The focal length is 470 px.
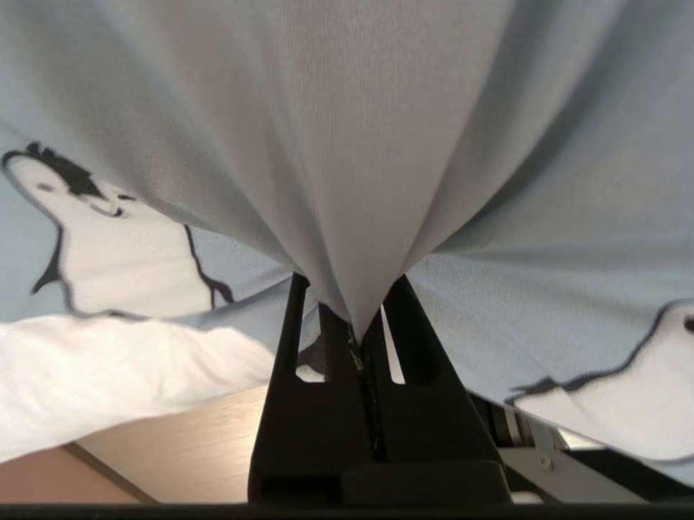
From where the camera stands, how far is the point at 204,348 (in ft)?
1.282

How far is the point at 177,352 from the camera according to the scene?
1.298ft

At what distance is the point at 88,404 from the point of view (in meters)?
0.465

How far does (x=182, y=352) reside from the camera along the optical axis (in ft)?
1.297

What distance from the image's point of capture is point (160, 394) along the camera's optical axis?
0.446 m

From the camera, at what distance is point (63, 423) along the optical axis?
505 mm

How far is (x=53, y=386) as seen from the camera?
0.454 metres

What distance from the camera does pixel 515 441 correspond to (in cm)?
41.7

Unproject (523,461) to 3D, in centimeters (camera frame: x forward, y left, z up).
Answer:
(39.9, -14.7, -17.0)

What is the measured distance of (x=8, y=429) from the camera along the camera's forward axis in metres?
0.535
